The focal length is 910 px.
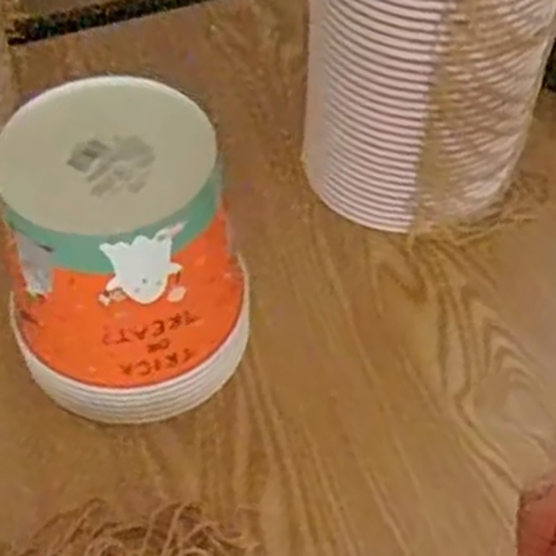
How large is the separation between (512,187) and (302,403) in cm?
26.1

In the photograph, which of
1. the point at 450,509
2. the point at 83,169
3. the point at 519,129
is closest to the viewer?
the point at 83,169

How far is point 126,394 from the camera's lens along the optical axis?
1.946ft

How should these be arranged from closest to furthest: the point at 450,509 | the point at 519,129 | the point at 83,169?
1. the point at 83,169
2. the point at 450,509
3. the point at 519,129

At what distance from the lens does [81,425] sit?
0.609 meters

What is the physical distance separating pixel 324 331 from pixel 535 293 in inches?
6.42

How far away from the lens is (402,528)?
1.892 ft

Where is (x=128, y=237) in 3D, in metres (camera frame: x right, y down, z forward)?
(-0.081, -0.022, 0.490)

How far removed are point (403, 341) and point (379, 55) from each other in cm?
19.9

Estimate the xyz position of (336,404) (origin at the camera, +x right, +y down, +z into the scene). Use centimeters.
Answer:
(4.0, 8.8, 63.2)

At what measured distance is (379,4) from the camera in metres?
0.613

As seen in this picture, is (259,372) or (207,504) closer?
(207,504)

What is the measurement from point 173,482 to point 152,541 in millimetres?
46

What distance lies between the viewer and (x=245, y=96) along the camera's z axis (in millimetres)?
882

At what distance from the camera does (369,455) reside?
609 millimetres

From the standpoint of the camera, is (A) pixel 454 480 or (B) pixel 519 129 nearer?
(A) pixel 454 480

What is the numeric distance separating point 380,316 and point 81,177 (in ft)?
0.850

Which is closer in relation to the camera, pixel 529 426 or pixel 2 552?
pixel 2 552

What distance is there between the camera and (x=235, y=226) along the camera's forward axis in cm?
72.8

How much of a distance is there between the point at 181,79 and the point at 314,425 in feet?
1.337

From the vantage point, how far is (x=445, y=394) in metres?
0.642

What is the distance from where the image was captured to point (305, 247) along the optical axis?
2.362 ft

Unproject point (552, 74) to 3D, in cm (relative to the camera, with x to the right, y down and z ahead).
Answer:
(22.4, -16.5, 78.5)
